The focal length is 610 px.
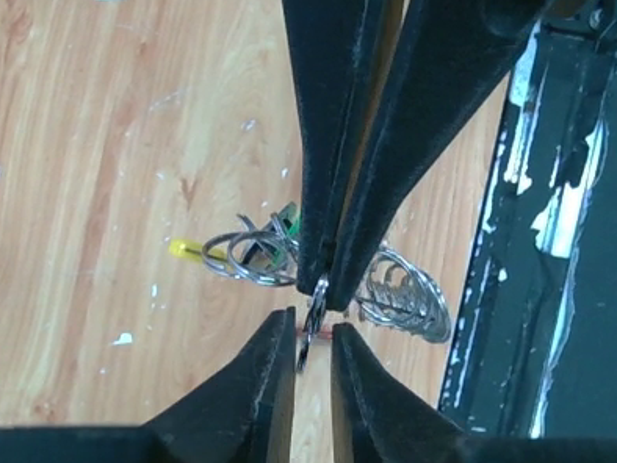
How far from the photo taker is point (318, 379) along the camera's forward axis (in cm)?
42.2

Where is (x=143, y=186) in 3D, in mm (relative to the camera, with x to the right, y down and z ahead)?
(-120, -32, 446)

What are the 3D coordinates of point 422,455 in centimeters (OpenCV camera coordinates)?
(1.3, 2.5, 6.7)

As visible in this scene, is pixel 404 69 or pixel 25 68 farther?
pixel 25 68

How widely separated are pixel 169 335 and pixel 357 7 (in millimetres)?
376

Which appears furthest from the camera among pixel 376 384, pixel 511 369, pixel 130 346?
pixel 130 346

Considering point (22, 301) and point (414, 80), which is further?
point (22, 301)

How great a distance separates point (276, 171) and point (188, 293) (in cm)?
10.7

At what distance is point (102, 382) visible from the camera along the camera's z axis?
0.44m

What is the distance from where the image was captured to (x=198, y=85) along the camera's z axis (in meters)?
0.45

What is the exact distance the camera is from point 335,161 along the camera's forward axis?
0.371 feet

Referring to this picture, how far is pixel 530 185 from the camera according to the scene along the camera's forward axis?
16.27 inches

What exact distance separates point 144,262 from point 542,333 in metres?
0.28

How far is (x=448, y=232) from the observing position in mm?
418

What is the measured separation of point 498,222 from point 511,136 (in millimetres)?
59

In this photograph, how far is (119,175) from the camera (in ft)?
1.47

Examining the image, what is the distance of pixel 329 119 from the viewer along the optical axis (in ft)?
0.35
